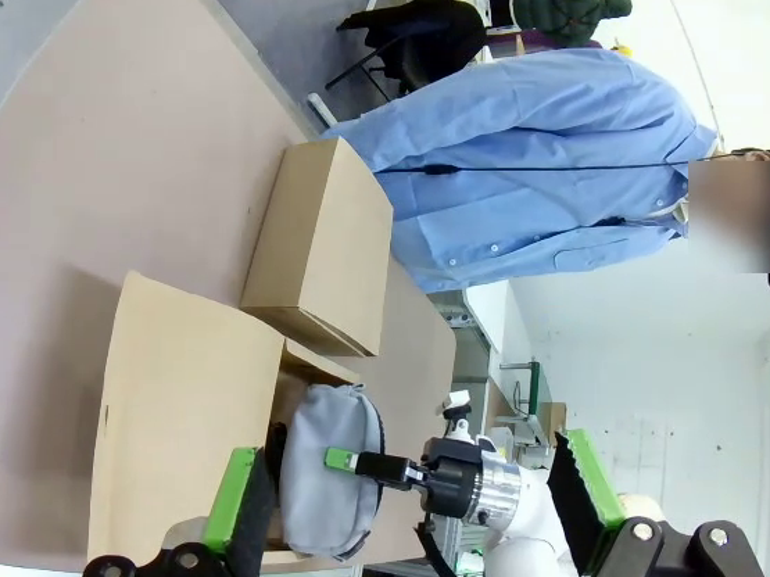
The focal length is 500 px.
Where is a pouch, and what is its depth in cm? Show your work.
Pixel: (323, 469)
Edge pixels: (328, 556), (334, 388)
Size in the image = sqrt((334 - 328)**2 + (556 - 388)**2) = 168 px
Physical size ~ 20.2 cm
Distance = focal length * physical size / size in the image = 500 * 20.2 / 168 = 60.1 cm
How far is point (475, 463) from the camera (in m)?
0.574
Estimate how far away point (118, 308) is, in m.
0.348
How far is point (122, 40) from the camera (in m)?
0.400
